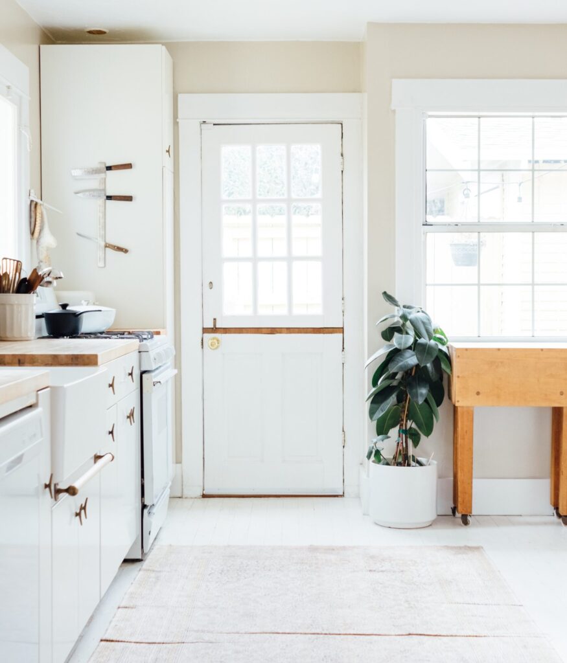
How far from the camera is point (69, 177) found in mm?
3768

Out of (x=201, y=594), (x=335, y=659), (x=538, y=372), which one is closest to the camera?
(x=335, y=659)

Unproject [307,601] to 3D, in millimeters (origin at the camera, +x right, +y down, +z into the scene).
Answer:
(89, 1005, 2664)

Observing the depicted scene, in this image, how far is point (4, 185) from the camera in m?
3.33

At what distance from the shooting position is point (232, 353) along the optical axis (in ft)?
13.3

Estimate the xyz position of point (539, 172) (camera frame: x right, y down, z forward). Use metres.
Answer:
(1.37, -0.85, 3.84)

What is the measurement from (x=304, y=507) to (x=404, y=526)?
2.01 ft

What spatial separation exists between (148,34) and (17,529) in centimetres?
307

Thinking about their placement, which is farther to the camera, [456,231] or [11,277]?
[456,231]

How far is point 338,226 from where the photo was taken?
403 cm

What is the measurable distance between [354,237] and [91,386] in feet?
7.49

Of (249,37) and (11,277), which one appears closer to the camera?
(11,277)

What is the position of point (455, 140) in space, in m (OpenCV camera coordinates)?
(0.92, -1.02, 3.83)

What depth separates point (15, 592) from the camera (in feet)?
5.06

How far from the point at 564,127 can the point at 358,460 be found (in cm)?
214

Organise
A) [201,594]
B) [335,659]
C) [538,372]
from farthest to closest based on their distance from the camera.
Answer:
[538,372]
[201,594]
[335,659]

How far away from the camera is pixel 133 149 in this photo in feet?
12.4

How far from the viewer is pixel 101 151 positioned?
379cm

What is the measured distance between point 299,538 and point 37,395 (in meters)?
1.98

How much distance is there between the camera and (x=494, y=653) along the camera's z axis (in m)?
2.27

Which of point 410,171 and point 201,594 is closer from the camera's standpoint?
point 201,594

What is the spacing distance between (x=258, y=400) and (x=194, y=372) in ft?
1.32

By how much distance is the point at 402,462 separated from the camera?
142 inches
